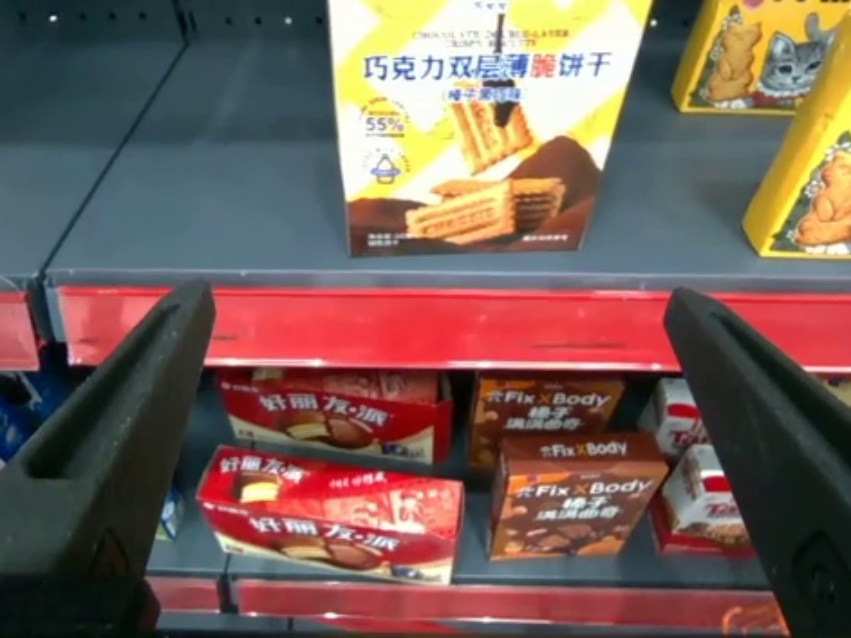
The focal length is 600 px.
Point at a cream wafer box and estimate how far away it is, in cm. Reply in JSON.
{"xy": [483, 76], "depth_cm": 23.3}
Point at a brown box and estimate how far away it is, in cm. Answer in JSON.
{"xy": [575, 485], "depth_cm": 50.6}
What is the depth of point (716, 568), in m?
0.586
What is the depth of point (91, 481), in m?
0.075
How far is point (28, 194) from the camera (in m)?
0.344
